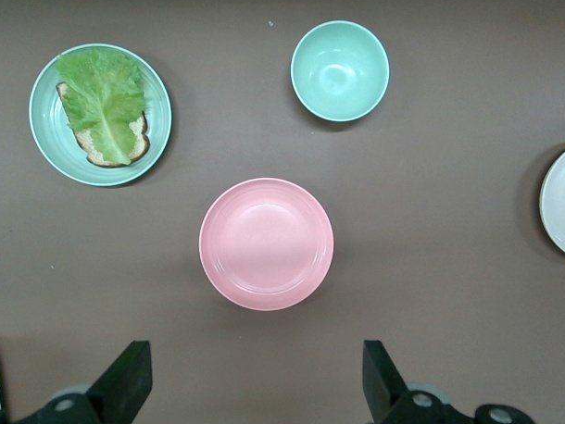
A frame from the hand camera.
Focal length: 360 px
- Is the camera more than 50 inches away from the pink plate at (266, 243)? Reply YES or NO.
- NO
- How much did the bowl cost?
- The photo can't show that.
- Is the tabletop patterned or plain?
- It is plain, apart from a few tiny light specks.
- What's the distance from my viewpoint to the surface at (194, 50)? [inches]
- About 20.8 inches from the camera.
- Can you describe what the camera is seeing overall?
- The view looks down on a plain brownish-grey surface with a pink plate near the middle and a teal bowl above it. At the upper left, a teal plate holds a slice of bread topped with a lettuce leaf, and part of a white round item shows at the right edge. Two dark gripper fingers reach in from the bottom.
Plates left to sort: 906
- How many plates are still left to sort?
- 906 plates
